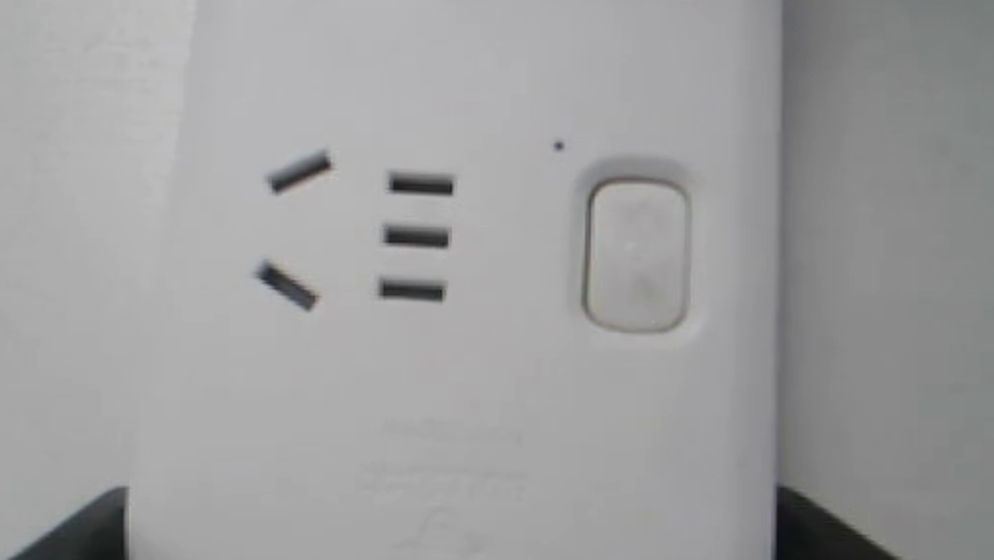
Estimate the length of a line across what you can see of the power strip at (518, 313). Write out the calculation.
Real size ≈ 6.9 cm
Opposite edges: (158, 308), (774, 317)
Size in pixels = √((774 − 158)² + (317 − 308)²) = 616 px
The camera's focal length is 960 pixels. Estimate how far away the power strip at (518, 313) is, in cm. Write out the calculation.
Distance = focal length × real size ÷ size in pixels = 960 × 6.9 ÷ 616 = 10.8 cm
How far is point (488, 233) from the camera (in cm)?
10.7
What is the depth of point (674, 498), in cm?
10.0
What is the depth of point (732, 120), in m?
0.110
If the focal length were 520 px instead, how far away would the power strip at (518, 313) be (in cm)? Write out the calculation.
Distance = focal length × real size ÷ size in pixels = 520 × 6.9 ÷ 616 = 5.8 cm
